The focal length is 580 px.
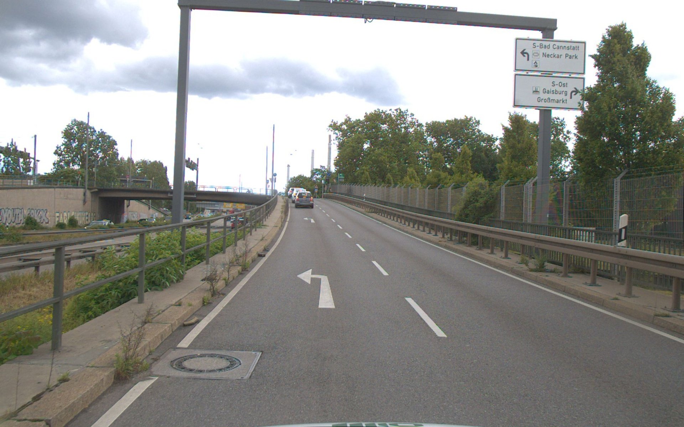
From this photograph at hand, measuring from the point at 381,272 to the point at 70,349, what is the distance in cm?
873

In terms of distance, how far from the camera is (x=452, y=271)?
1409 centimetres

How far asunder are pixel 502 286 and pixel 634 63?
610 cm

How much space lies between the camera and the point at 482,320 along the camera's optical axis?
8.17m

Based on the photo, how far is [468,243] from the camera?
21180 millimetres

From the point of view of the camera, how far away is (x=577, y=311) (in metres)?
9.12

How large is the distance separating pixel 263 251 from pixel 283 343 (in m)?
11.5

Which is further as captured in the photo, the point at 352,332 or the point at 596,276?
the point at 596,276

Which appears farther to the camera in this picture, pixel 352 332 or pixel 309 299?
pixel 309 299

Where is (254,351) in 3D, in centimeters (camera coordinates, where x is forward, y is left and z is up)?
(630, 102, -147)

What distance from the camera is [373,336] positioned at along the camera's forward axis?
699cm

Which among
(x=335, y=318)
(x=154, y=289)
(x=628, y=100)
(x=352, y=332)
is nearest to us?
(x=352, y=332)

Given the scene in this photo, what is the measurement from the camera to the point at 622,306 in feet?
30.0

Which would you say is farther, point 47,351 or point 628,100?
point 628,100

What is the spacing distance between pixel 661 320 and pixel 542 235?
25.8ft

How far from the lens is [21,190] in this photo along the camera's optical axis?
70.9 metres

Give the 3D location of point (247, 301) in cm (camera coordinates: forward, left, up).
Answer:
(925, 161, -141)

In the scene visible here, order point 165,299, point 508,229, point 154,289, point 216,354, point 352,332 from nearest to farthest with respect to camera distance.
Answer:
point 216,354 < point 352,332 < point 165,299 < point 154,289 < point 508,229

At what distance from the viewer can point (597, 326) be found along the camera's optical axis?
7915 mm

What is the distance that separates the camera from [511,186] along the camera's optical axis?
68.1ft

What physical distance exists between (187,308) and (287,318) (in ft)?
4.46

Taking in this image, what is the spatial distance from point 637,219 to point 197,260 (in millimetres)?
10535

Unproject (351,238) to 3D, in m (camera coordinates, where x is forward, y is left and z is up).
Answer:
(24.48, -0.16, -1.16)
